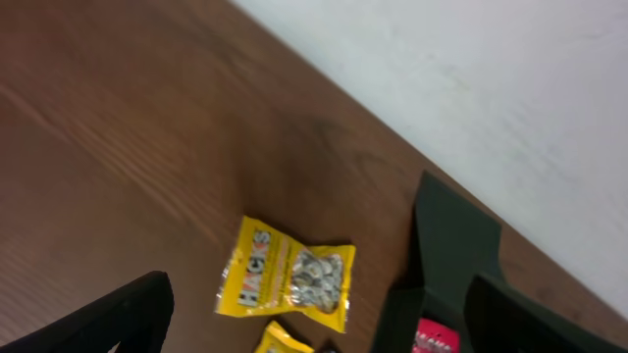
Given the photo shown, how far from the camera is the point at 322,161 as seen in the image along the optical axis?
1.664ft

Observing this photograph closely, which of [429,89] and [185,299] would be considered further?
[429,89]

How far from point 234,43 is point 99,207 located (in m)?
0.32

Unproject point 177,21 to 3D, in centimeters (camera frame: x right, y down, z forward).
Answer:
(-21.8, -24.3, 49.2)

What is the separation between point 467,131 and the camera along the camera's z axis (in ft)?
1.77

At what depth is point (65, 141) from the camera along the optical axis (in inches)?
14.49

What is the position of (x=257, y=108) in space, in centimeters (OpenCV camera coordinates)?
(-9.2, -10.6, 49.4)

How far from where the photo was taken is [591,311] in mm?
647

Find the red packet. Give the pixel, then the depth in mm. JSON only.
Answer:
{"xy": [432, 339], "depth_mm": 424}

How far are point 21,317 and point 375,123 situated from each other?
1.759 ft

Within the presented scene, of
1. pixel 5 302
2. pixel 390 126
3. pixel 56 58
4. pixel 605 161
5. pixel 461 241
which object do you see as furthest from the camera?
pixel 390 126

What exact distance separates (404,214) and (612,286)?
483 mm

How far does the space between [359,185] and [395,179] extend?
0.257 ft

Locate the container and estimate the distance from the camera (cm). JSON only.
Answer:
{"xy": [446, 246], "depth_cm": 54.3}

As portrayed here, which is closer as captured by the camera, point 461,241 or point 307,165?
point 307,165

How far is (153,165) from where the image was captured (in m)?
0.40

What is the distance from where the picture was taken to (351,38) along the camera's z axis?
51.9cm

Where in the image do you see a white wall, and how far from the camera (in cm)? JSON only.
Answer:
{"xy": [471, 98], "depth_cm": 49.2}

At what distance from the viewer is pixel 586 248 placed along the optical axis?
0.59 meters

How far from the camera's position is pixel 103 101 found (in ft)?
1.32
